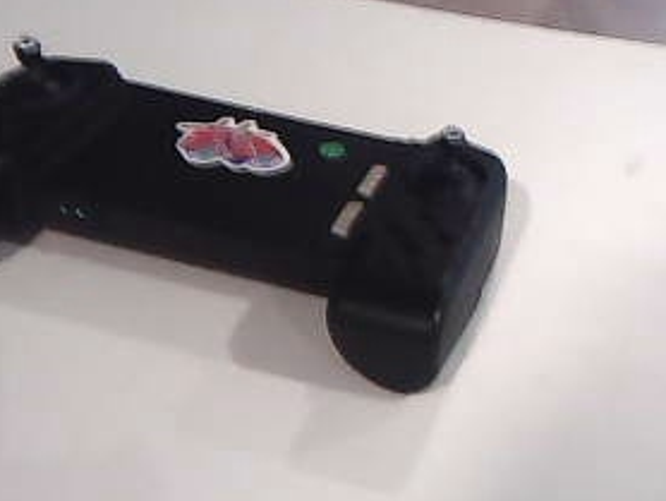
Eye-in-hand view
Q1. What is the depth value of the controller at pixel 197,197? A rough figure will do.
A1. approx. 41 cm

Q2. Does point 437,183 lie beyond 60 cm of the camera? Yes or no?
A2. no

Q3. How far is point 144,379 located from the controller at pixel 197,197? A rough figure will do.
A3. approx. 7 cm

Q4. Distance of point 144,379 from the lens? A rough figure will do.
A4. approx. 38 cm

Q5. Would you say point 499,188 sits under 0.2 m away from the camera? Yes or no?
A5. no

